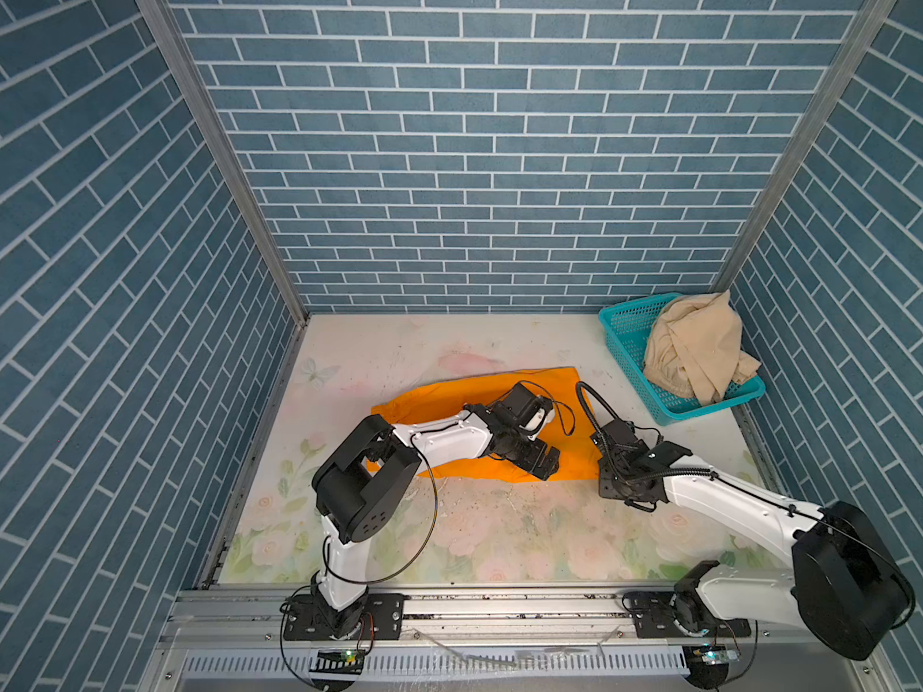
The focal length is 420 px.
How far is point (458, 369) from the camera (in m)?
1.123
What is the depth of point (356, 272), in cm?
117.5
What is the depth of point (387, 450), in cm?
54.2
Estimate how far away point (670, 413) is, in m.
0.911
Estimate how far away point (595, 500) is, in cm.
89.9
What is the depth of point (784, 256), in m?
0.962
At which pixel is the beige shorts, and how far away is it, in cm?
(694, 343), 102.3 cm
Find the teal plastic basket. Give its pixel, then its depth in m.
(626, 325), 1.167 m
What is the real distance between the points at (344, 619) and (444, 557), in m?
0.222
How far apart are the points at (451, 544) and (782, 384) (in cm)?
80.5
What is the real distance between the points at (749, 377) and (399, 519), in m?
0.833
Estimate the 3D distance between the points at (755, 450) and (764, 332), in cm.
28.7
